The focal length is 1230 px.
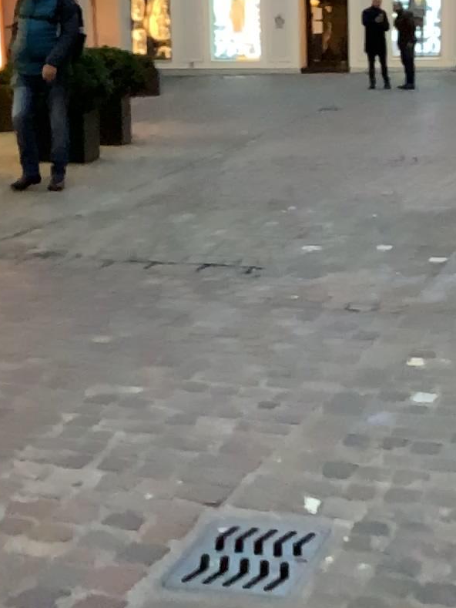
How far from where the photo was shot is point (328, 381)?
13.3ft

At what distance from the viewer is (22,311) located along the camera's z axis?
5.04 m

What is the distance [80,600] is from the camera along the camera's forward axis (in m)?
2.68

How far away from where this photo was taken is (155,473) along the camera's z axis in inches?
132

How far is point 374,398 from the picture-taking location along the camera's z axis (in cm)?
389

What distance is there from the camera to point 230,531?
3.00 metres
